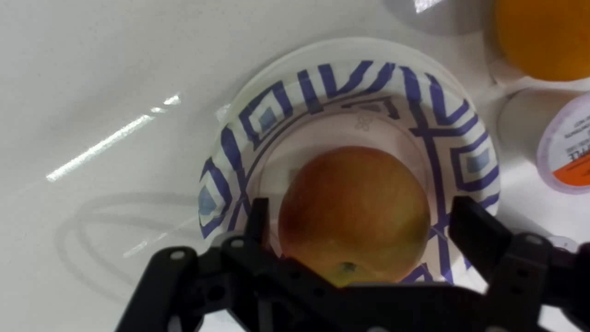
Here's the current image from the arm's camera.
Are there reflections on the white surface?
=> Yes, bright streaks of light reflect off the glossy white surface.
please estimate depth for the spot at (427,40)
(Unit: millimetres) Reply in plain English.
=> The z-distance from the camera to the spot at (427,40) is 170 millimeters.
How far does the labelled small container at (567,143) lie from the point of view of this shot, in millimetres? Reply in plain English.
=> The camera is separated from the labelled small container at (567,143) by 148 millimeters.
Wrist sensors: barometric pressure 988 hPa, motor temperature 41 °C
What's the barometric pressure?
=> The barometric pressure is 988 hPa.
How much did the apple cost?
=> Can't tell from the photo.
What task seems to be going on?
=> The gripper seems to be picking up an apple from a bowl or putting it there.
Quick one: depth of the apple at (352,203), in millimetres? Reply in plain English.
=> From the lens, the apple at (352,203) is about 147 millimeters away.
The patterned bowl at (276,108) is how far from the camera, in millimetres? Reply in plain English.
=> Seen from the camera, the patterned bowl at (276,108) lies at a depth of 144 millimeters.
